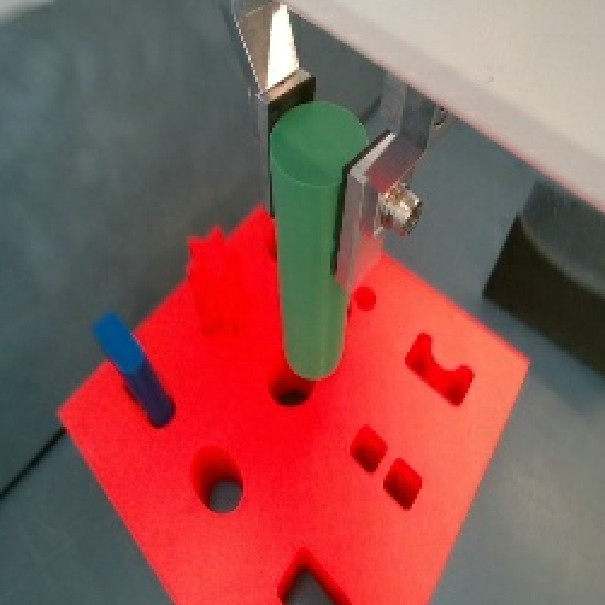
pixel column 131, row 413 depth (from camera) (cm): 25
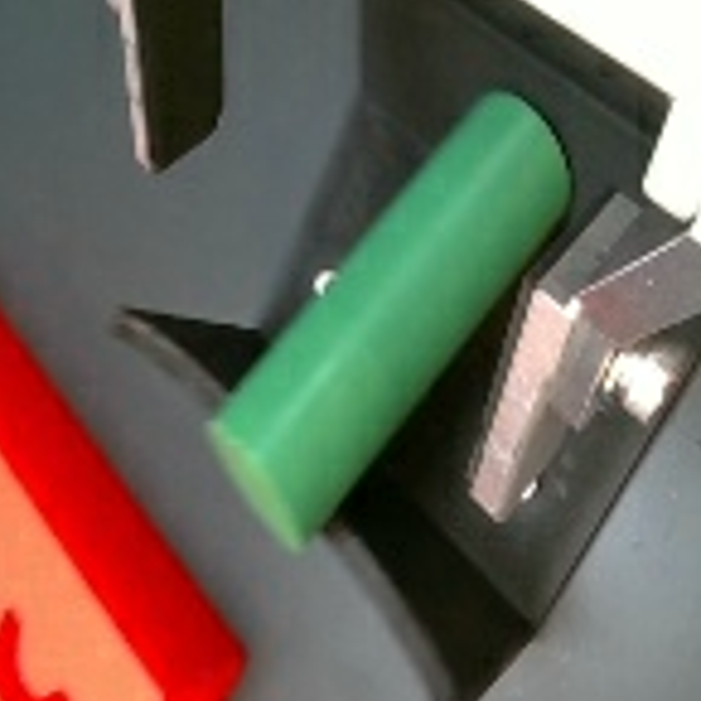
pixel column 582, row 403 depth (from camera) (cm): 12
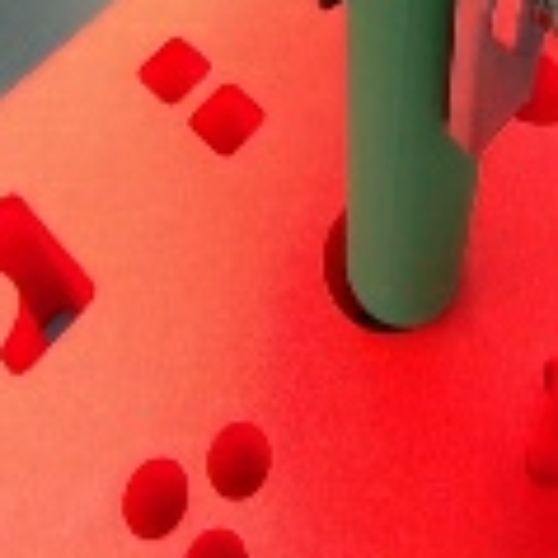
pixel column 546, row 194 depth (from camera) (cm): 21
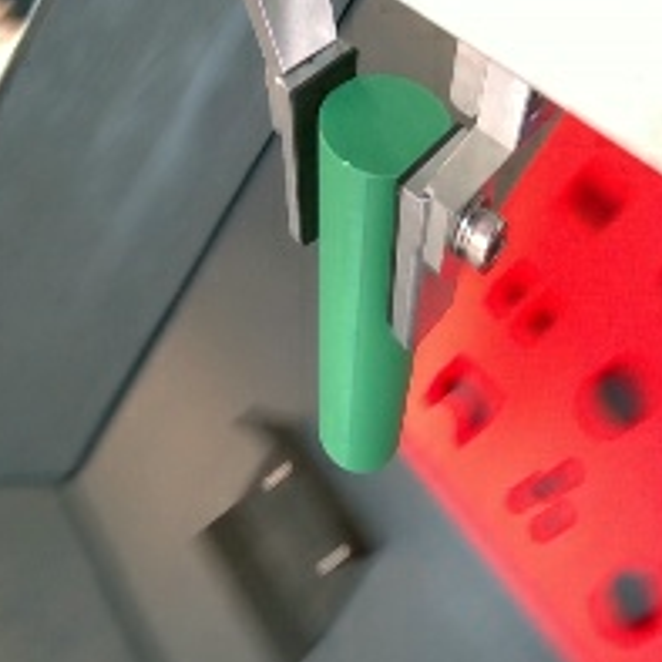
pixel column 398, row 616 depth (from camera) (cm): 41
